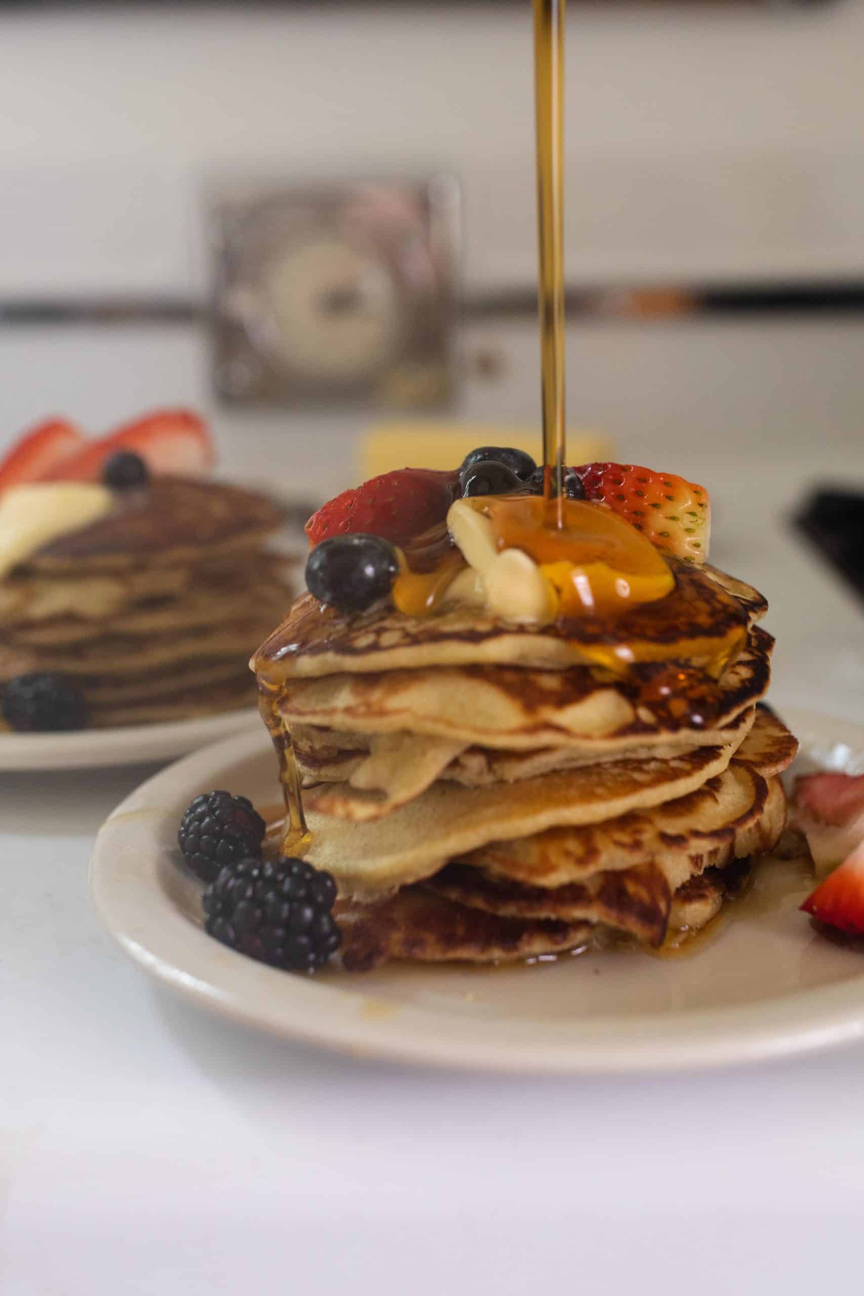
What's the blackberry seen at (274,913)'s width? A rough figure will do.

~2 centimetres

Give me a length estimate for the pancake seen at (505,644). A rough figure will do.

~9 centimetres

